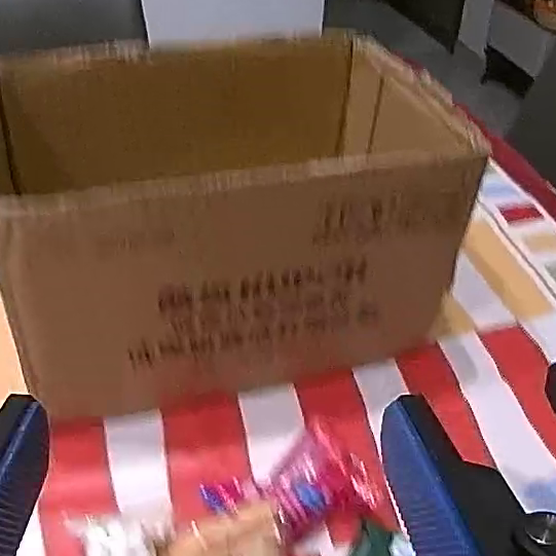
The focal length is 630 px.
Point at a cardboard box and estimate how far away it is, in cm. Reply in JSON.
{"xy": [242, 215], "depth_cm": 25.8}
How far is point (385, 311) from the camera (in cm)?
32.9
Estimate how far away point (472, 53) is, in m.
2.651
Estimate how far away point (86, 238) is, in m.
0.245
